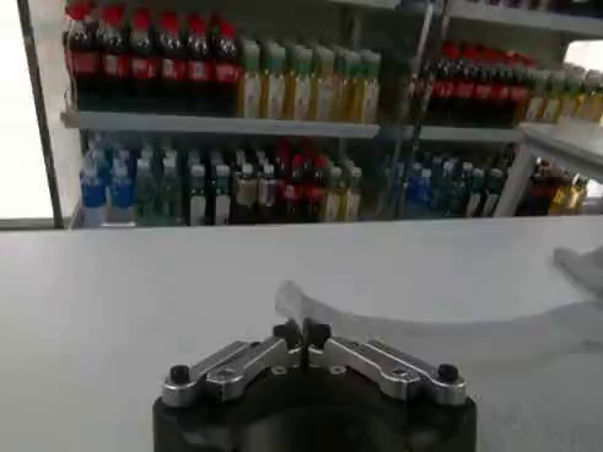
Input: Checking: how far is the point at <15, 140> from my camera right now, in cm?
Output: Roughly 154cm
Input: In this image, which is closer: the point at <330, 267> or the point at <383, 108>?
Output: The point at <330, 267>
Input: please estimate depth for the point at <160, 257>
Report lengths in cm.
Output: Roughly 37cm
Input: How far from the camera would you say the point at <526, 361> is, in cm?
Output: Roughly 31cm
Input: what's the real distance the point at <330, 267> to the point at <15, 140>
Report lengths in cm.
Output: Roughly 168cm
Input: how far the point at <542, 209> from the point at <526, 361>
Report lengths in cm.
Output: Roughly 154cm
Input: Please report the distance between the lens and the point at <542, 209>. Report lengths in cm.
Output: Roughly 164cm
